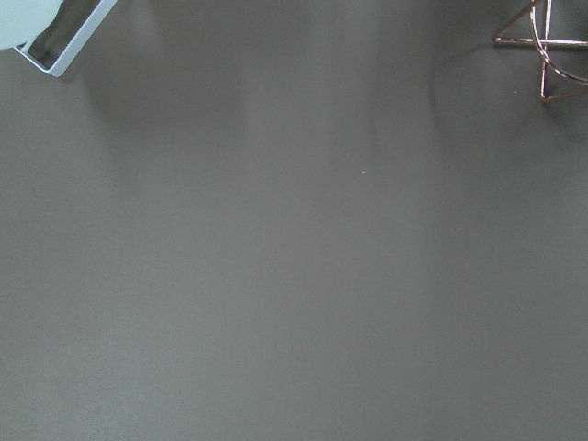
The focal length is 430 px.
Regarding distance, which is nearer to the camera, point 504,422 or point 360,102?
point 360,102

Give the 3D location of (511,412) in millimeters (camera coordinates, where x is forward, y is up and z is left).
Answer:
(351, -156, -179)

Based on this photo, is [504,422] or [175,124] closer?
[175,124]

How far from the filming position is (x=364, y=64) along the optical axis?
325 mm

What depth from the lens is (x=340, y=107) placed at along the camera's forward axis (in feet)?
1.074

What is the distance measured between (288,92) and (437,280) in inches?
7.40

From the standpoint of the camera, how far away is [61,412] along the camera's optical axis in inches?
13.66

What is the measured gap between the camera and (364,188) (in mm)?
333

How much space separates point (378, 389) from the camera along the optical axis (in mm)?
347

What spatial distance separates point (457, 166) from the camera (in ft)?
1.090

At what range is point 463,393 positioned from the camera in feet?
1.144

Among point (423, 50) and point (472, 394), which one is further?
point (472, 394)

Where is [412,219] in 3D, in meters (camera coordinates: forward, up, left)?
(0.335, 0.003, -0.092)

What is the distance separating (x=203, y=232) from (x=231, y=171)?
5.3cm

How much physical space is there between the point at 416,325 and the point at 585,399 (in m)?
0.156

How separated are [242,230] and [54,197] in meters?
0.148

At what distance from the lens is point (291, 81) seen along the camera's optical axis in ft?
1.068

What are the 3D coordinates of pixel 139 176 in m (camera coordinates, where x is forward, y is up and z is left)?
(0.331, 0.036, 0.120)

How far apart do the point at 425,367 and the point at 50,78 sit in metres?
0.371

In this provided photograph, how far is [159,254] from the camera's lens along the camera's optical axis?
1.104 ft

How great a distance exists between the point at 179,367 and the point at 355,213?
0.187 m
